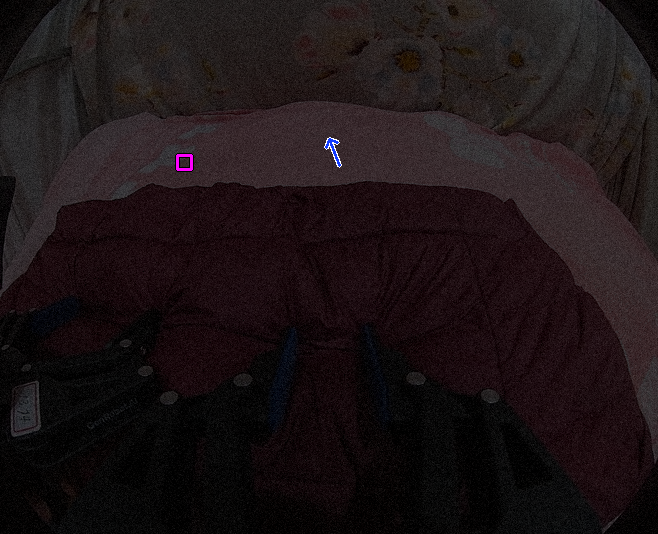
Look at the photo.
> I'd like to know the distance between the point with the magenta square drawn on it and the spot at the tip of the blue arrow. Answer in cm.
I'd say 25.7 cm.
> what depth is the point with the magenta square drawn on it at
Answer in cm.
I'd say 36.8 cm.
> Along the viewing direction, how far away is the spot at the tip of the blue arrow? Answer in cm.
The depth is 38.1 cm.
